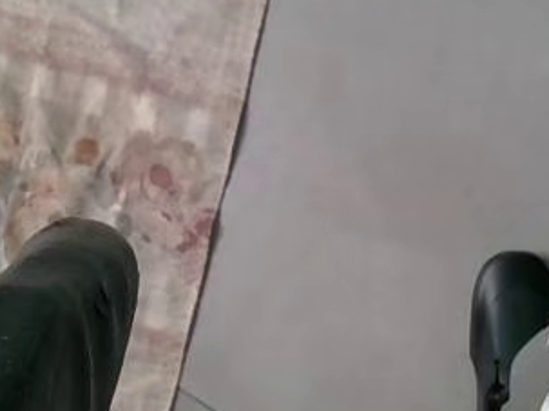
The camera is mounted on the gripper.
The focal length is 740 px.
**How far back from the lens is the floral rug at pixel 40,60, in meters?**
0.675 meters.

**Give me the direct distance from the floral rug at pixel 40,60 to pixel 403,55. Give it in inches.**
12.7 inches.

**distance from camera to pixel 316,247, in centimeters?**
64.6 centimeters.

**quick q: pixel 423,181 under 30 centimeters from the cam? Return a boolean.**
False

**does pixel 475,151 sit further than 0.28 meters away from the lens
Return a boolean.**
True

